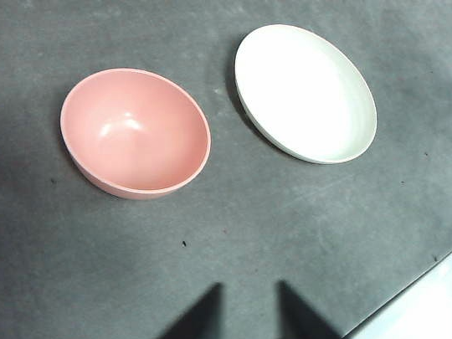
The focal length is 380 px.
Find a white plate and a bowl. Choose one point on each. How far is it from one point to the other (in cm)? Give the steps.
White plate: pixel (305, 95), depth ≈ 49.7 cm
Bowl: pixel (136, 133), depth ≈ 36.9 cm
Offset across the image ≈ 19.6 cm
Depth offset = 49.7 − 36.9 = 12.8 cm
Straight-line distance = √(offset across the image² + depth offset²) = √(19.6² + 12.8²) = 23.4 cm
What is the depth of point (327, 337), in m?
0.086
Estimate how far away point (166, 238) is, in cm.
34.9
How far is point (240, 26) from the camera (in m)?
0.502
